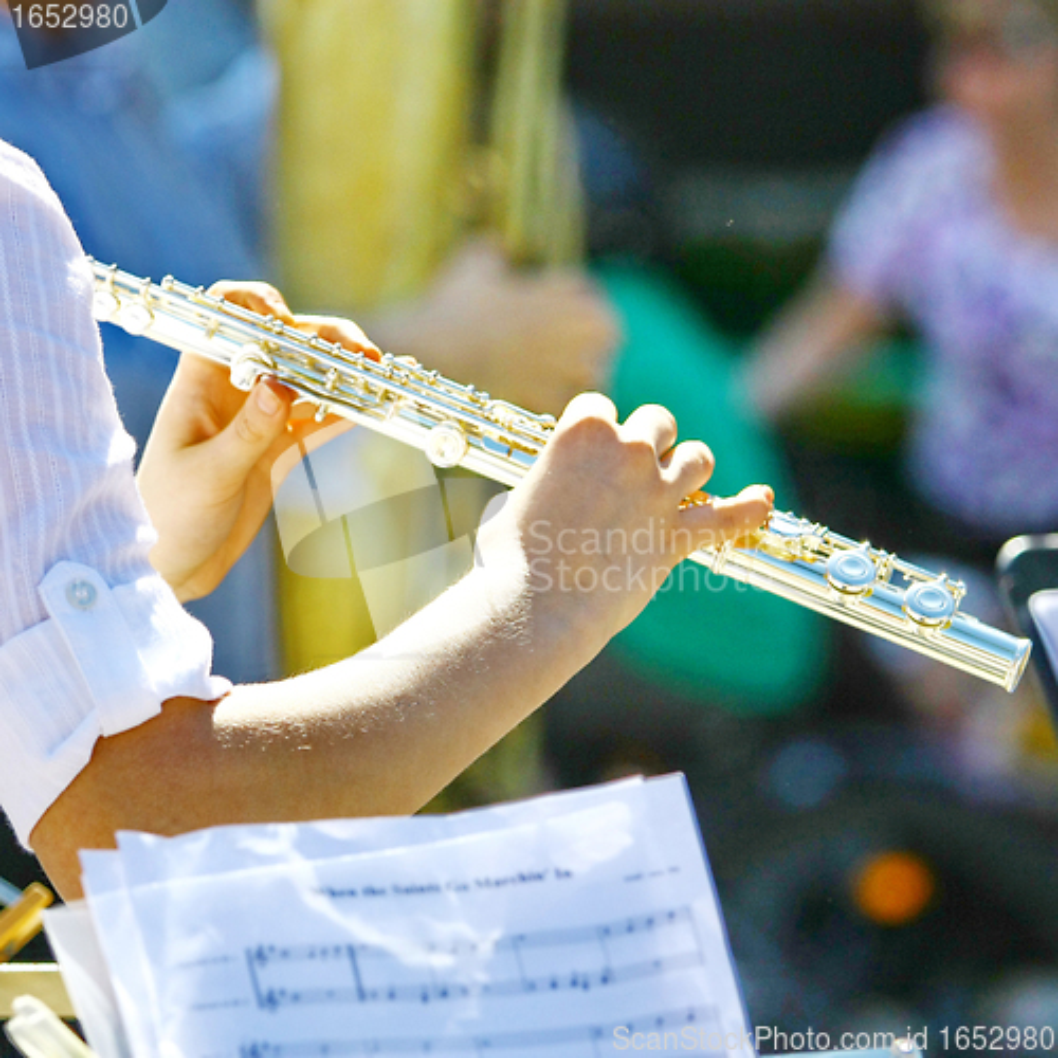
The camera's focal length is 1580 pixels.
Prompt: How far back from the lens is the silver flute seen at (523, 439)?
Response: The camera is 662 mm from the silver flute seen at (523, 439).

